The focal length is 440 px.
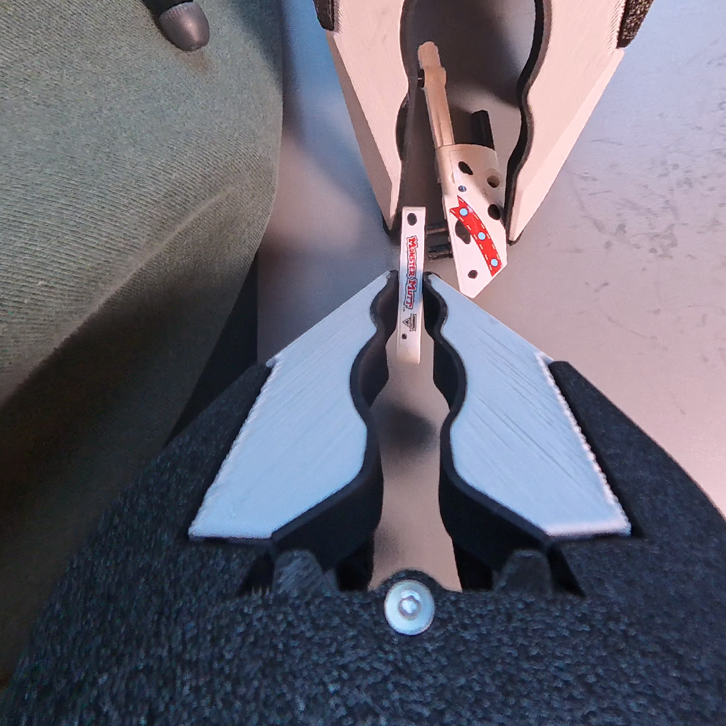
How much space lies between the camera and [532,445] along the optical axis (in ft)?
0.248

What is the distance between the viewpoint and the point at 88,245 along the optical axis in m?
0.100

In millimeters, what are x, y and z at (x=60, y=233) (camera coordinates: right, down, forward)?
(-60, -27, 96)

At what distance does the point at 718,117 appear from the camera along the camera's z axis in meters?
0.145

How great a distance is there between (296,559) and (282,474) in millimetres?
15

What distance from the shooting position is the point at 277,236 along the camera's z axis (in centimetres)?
17.2

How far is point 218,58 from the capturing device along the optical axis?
134 millimetres

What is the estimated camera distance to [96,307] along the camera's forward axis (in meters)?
0.110

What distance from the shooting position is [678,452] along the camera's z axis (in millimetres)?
144

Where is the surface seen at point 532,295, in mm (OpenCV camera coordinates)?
(63, -26, 155)

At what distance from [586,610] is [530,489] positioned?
20mm

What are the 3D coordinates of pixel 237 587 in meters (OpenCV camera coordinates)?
(-0.015, 0.028, 0.063)

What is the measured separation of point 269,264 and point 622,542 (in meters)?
0.147

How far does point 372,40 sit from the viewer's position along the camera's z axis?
11.4cm

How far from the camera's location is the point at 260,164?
5.78 inches
